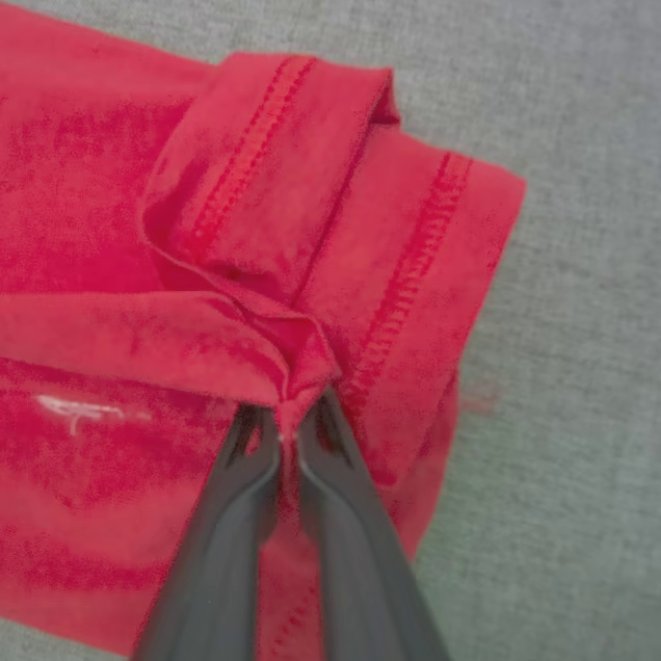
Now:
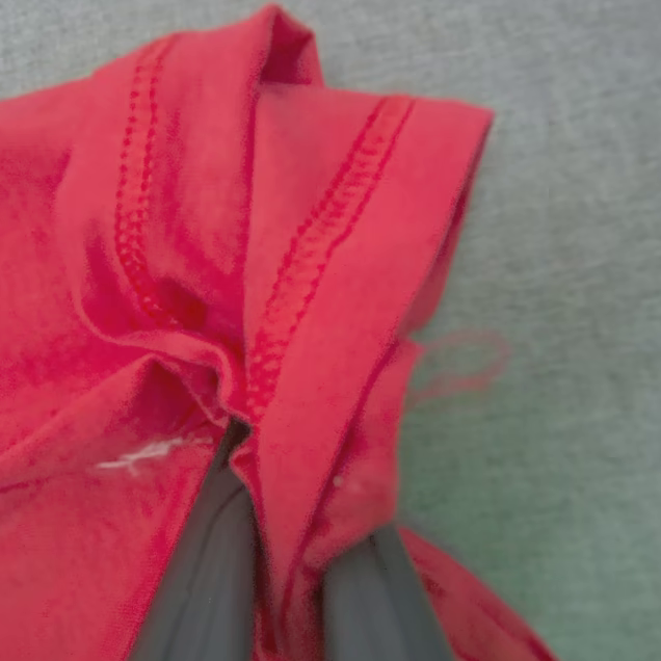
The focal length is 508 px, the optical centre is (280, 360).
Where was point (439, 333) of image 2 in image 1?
[629, 428]
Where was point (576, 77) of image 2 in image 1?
out of view
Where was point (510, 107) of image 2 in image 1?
out of view
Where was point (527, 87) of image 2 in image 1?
out of view
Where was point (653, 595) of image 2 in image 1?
out of view
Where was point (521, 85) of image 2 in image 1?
out of view
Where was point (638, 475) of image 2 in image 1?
out of view
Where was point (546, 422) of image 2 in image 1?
out of view
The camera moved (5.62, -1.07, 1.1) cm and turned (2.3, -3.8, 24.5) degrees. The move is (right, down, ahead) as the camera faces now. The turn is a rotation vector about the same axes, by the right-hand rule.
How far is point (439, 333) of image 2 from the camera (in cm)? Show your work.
Same point in image 1: (629, 428)
Lens distortion: small
Without the rotation = (629, 428) rotated by (-2.3, 3.8, -24.5) degrees = (681, 286)
Parallax in x = 681 - 439 = 242 px
Pixels from centre = 681 - 280 = 401 px
Depth = (focal length * move right - pixels from centre * move ahead) / parallax = (508 * 5.62 - 401 * 1.1) / 242 = (2854.96 - 441.1) / 242 = 2413.86 / 242 = 10.0 cm
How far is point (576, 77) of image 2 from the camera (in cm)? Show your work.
Same point in image 1: out of view, so can't triangulate
Estimated depth ~ 9.8 cm
